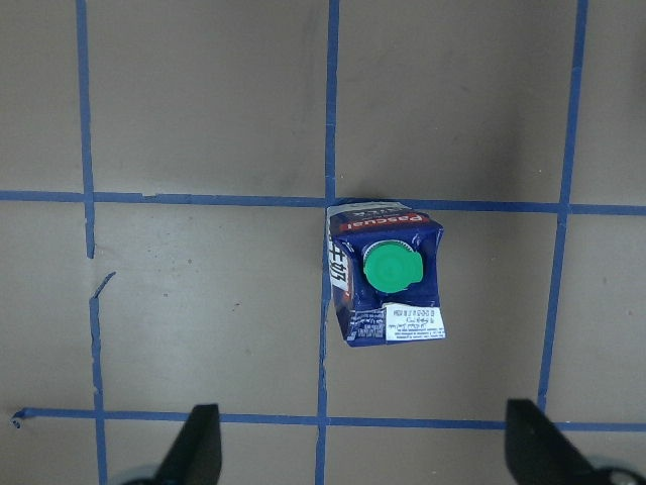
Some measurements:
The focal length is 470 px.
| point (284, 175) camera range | 47.5 centimetres |
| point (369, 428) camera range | 51.9 centimetres |
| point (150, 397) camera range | 51.4 centimetres |
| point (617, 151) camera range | 47.0 centimetres |
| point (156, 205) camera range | 48.0 centimetres |
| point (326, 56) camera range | 45.6 centimetres |
